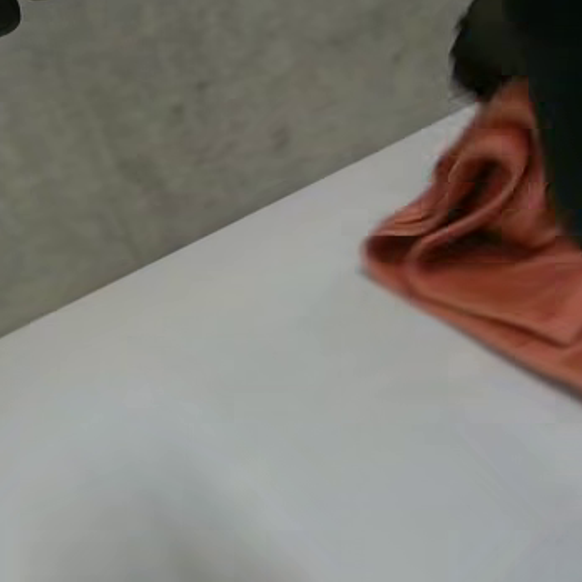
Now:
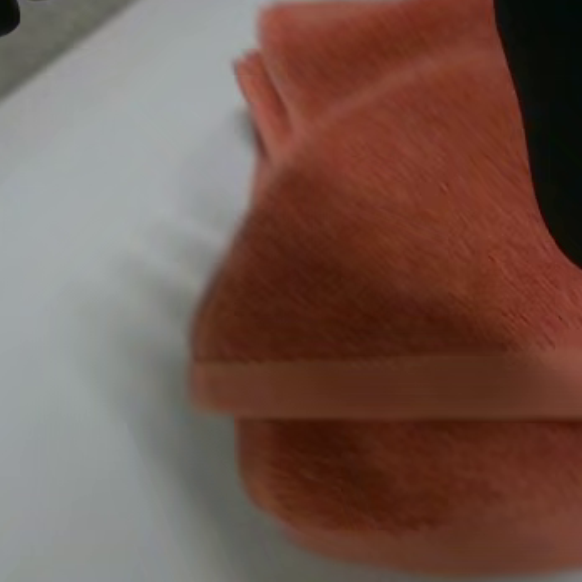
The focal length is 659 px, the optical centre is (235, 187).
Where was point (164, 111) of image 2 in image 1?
[346, 277]
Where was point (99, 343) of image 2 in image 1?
[295, 448]
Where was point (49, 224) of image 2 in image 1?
[246, 349]
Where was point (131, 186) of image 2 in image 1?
[318, 332]
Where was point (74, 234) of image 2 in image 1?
[269, 361]
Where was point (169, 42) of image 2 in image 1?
[348, 221]
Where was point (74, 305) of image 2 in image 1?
[272, 415]
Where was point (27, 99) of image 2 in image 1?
[219, 244]
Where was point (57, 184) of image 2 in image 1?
[252, 319]
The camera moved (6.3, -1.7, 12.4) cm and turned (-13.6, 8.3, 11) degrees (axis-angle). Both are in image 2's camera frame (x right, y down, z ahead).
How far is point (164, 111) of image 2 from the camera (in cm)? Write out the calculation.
Match in image 1: (346, 277)
Lens distortion: small
With the camera's turn undone = (346, 277) rotated by (13.6, -8.3, -11) degrees = (249, 107)
Disparity in x = 249 - 164 = 85 px
Pixels from centre = 249 - 235 = 14 px
Depth = (focal length * move right - pixels from centre * move ahead) / disparity = (659 * 6.3 - 14 * 12.4) / 85 = (4151.7 - 173.6) / 85 = 3978.1 / 85 = 46.8 cm
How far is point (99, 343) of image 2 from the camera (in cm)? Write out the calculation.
Match in image 1: (295, 448)
Lens distortion: small
With the camera's turn undone = (295, 448) rotated by (13.6, -8.3, -11) degrees = (230, 273)
Disparity in x = 230 - 99 = 131 px
Pixels from centre = 230 - 235 = -5 px
Depth = (focal length * move right - pixels from centre * move ahead) / disparity = (659 * 6.3 - (-5) * 12.4) / 131 = (4151.7 - (-62)) / 131 = 4213.7 / 131 = 32.2 cm
